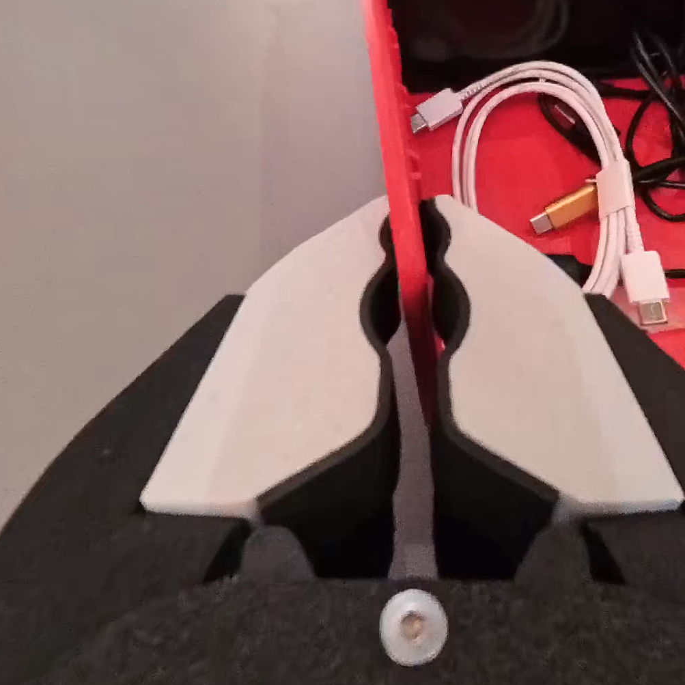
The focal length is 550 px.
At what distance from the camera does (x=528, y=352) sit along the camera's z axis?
81 millimetres

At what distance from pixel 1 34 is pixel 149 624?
36.2cm

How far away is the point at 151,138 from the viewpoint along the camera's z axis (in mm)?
268

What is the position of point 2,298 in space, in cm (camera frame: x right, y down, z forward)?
(-13.3, -2.2, 24.6)

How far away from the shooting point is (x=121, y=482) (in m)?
0.074

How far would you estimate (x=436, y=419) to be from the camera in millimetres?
79

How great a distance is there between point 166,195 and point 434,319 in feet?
0.612

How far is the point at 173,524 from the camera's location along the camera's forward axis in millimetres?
69

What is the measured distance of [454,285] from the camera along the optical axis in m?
0.094

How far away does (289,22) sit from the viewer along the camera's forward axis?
28.9 centimetres

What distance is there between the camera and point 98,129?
275 mm

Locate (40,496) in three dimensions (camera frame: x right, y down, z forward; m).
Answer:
(-0.033, 0.016, 0.074)

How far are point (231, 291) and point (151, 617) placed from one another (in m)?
0.182

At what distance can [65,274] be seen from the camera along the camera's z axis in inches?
9.68

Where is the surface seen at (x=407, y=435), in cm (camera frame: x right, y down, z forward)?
(2.5, 3.0, 20.2)
